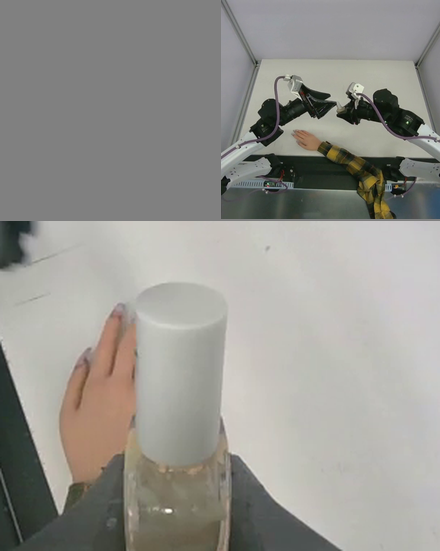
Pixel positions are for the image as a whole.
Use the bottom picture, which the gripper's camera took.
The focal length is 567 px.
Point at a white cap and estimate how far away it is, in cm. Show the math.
Pixel: (180, 372)
Edge pixels: (179, 282), (179, 466)
Size in the image = 466 - 282 = 184 px
Real size ≈ 3.5 cm
Distance = focal length × real size / size in the image = 567 × 3.5 / 184 = 10.8 cm
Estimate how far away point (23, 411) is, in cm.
50.1
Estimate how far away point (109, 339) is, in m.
0.499
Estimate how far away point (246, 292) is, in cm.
53.4
